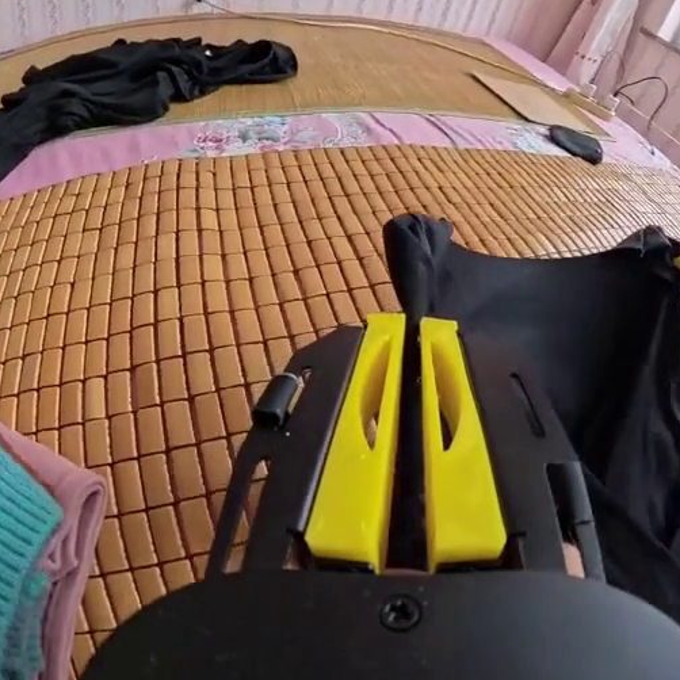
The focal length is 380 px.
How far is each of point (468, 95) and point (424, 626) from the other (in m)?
1.16

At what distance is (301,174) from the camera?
0.57 meters

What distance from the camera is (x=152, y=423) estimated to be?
1.084 feet

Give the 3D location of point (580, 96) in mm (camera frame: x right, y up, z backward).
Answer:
(886, 936, -1071)

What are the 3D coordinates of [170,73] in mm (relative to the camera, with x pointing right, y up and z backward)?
(-383, 537, -648)

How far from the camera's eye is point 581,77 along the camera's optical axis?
1433mm

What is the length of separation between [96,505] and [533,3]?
8.176ft

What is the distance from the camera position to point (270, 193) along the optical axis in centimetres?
53.4

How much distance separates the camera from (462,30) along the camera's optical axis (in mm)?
1471

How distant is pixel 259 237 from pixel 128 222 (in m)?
0.19

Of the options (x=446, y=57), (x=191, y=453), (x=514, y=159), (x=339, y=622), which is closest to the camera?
(x=339, y=622)

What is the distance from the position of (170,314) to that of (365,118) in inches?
22.65

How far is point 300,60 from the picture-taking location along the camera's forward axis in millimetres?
883

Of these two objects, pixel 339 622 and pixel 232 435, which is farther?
pixel 232 435

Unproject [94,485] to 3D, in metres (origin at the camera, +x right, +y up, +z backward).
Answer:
(-0.200, -0.116, -0.265)

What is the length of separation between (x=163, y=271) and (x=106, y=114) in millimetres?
448

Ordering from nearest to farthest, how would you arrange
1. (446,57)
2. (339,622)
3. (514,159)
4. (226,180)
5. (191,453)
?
(339,622) < (191,453) < (226,180) < (514,159) < (446,57)

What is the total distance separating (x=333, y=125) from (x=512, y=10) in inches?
67.69

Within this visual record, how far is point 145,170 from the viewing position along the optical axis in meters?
0.53

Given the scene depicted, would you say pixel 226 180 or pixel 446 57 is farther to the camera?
pixel 446 57

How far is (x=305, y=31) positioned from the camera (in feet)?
3.52

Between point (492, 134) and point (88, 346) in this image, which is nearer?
point (88, 346)

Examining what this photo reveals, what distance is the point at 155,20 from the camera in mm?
1087
